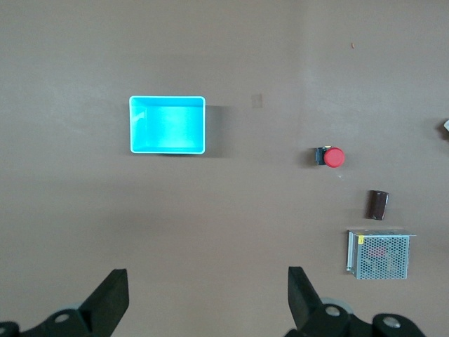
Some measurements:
Measured sideways from the fingers, the position of the red button is 0.213 m to the right.
Measured along the approach axis, the fingertips are short of the red button by 0.356 m.
From the hand camera's perspective, the red button is offset from the gripper centerline by 0.060 m up.
